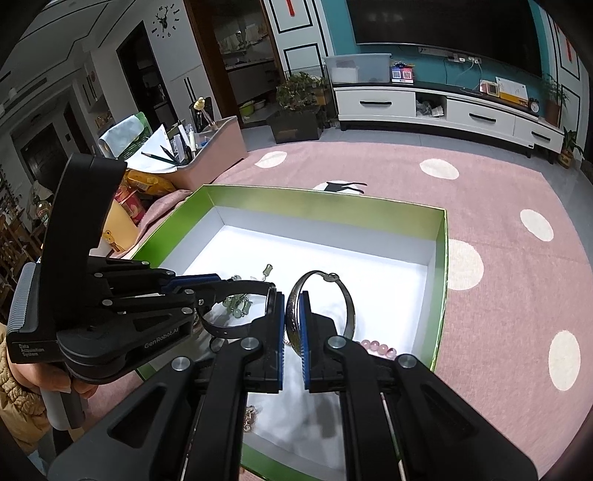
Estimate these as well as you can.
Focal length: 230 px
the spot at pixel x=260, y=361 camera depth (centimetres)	7.1
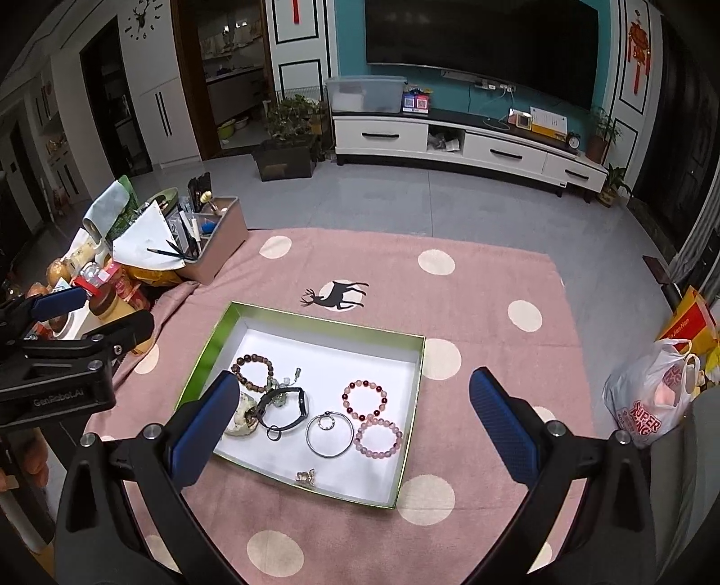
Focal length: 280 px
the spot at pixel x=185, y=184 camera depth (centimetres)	186.3
